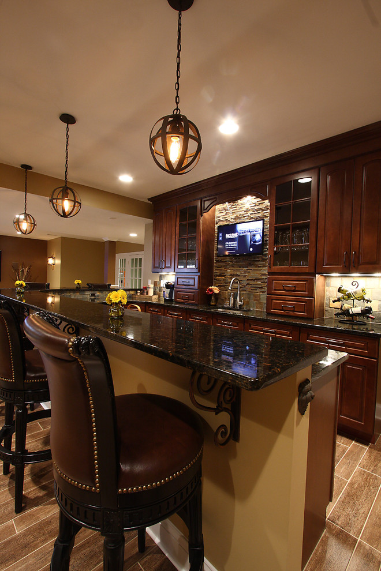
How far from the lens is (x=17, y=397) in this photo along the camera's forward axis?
1.49 m

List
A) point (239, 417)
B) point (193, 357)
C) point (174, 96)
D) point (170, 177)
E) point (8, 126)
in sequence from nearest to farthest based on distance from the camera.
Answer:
point (193, 357)
point (239, 417)
point (174, 96)
point (8, 126)
point (170, 177)

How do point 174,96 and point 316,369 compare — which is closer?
point 316,369

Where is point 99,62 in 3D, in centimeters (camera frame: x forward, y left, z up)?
(185, 63, 155)

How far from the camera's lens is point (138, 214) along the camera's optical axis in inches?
206

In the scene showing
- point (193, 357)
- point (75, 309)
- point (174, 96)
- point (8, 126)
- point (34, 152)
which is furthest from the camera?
point (34, 152)

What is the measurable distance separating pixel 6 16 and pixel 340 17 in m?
1.91

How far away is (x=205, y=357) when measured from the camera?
78cm

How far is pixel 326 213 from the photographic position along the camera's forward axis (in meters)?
2.78

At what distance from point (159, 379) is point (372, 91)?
101 inches

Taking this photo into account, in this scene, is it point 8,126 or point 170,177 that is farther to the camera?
point 170,177

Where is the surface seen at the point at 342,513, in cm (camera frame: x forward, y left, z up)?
(155, -88, -132)

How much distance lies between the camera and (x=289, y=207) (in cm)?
311

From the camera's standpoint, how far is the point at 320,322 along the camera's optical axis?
2689mm

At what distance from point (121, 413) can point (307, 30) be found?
7.40ft

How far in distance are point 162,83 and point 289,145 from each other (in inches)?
61.2

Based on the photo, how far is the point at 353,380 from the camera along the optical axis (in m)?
2.29

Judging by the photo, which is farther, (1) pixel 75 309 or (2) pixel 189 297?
(2) pixel 189 297

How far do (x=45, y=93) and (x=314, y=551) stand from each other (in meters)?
3.52

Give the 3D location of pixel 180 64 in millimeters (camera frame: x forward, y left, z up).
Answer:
(1840, 70, 1522)

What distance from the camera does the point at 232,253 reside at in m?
3.97

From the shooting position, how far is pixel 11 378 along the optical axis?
1.48 meters

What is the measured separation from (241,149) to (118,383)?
275 centimetres
